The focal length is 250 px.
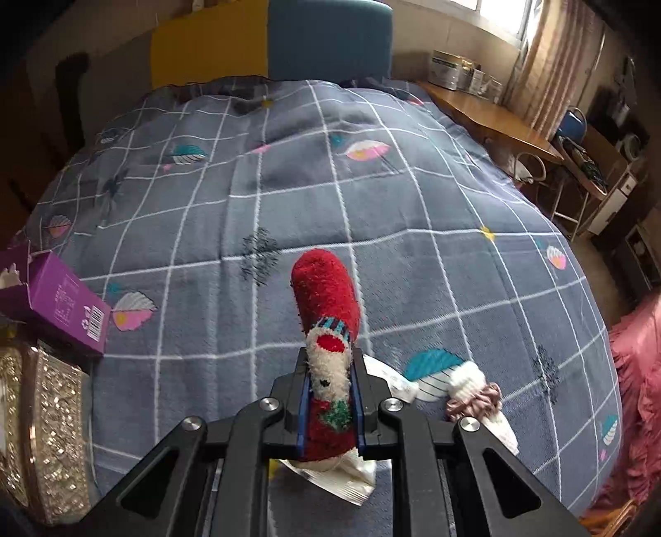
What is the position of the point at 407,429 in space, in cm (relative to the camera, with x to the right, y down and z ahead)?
(2.4, 4.2, 6.5)

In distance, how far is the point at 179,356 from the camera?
20.7cm

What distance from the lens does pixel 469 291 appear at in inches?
10.24

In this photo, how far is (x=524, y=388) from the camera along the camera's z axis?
0.669 ft

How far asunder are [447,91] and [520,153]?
0.387m

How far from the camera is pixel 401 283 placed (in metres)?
0.260

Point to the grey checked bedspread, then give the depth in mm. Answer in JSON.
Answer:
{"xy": [248, 231], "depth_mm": 282}

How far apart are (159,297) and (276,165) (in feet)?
0.790

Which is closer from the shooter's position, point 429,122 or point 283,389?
point 283,389

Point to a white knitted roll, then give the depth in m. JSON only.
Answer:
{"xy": [475, 386], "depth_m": 0.179}

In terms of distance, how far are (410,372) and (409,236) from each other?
0.158 m

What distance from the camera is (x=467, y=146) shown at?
20.75 inches

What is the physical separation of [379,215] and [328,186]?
8.0 centimetres

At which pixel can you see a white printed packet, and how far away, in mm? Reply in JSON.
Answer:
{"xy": [351, 479], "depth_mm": 144}

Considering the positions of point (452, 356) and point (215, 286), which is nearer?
point (452, 356)

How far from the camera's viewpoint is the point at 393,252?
0.909 feet

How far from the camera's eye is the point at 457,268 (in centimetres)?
27.3

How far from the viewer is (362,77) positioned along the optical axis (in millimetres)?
572

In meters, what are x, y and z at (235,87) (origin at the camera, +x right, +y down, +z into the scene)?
(-0.263, -0.567, 0.513)

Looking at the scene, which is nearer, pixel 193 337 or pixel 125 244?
pixel 193 337
